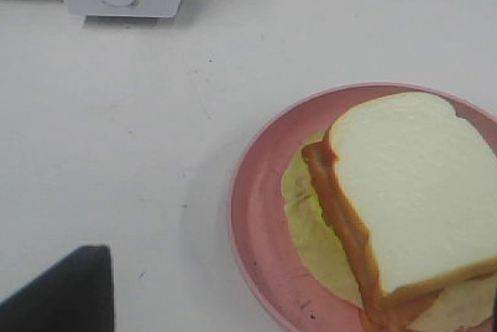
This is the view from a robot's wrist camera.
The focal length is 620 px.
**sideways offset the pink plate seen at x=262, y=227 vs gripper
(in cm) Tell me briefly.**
2.3 centimetres to the left, approximately.

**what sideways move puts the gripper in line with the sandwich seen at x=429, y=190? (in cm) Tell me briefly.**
It comes to 7.8 centimetres to the right.

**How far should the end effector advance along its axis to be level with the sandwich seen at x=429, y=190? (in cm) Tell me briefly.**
Looks like 22.7 centimetres.

